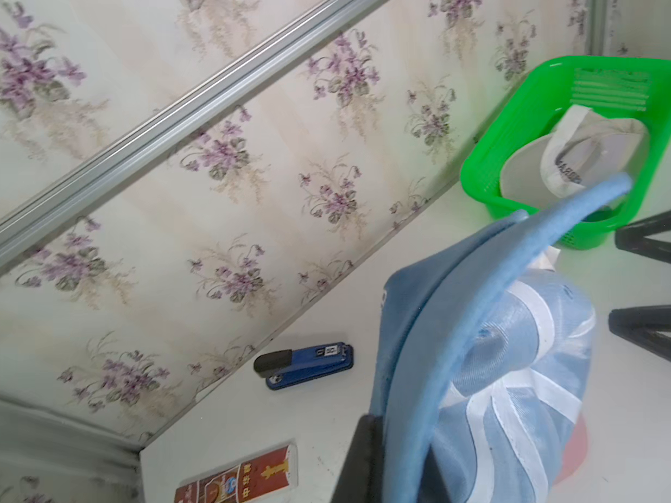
| farther from camera (the spot at pixel column 428, row 458 vs the red packet at column 235, row 487) | the red packet at column 235, row 487 |
| the red packet at column 235, row 487 distance from the green basket at column 477, row 172 | 58.4cm |
| the blue stapler at column 309, row 365 distance from lens | 59.6cm |
| the green basket at column 477, row 172 distance to camera | 60.3cm |
| estimated depth of the spot at pixel column 421, row 189 | 72.9cm |
